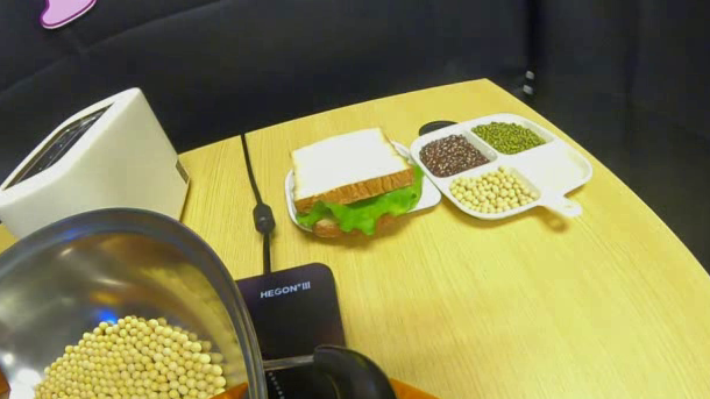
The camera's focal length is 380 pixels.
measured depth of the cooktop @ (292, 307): 20.8 centimetres
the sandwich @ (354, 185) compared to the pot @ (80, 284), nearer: the pot
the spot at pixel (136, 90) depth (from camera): 35.9 centimetres
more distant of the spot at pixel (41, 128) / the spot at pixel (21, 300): the spot at pixel (41, 128)
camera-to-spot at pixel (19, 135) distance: 51.0 centimetres
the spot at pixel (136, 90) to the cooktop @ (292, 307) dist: 34.0 centimetres
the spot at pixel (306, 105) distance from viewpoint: 66.7 centimetres
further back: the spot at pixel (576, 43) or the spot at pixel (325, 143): the spot at pixel (576, 43)
